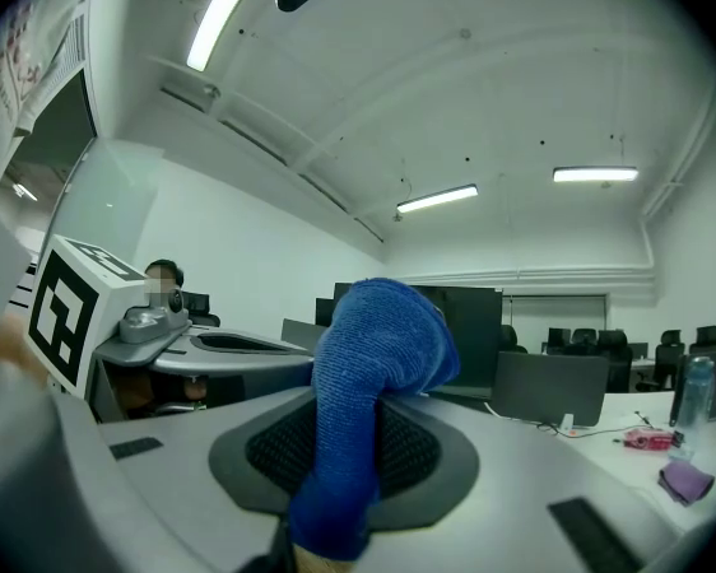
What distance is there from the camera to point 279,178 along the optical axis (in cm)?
270.0

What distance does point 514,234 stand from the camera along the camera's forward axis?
8.733ft

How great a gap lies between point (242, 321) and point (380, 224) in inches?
134.12

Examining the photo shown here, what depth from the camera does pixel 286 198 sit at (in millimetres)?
2758

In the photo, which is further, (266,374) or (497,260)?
(497,260)

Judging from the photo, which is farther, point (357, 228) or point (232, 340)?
point (357, 228)

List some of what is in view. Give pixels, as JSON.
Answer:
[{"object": "blue cloth", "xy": [372, 338]}]

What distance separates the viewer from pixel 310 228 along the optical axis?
305.2 cm

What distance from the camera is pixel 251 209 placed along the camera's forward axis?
2342mm

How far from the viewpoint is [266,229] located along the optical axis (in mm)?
2494

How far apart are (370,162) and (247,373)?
3234mm

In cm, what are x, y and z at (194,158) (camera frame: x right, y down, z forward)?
(-208.7, -170.3, 174.2)

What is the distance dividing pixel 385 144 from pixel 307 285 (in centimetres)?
234.2

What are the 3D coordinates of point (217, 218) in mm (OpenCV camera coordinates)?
(-1748, -876, 1995)

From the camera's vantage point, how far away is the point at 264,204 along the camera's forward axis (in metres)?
2.485

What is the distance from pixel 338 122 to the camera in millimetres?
2072

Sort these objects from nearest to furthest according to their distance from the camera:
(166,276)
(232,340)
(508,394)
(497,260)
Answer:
(232,340) < (508,394) < (166,276) < (497,260)

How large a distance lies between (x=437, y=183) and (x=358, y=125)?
5.281 ft
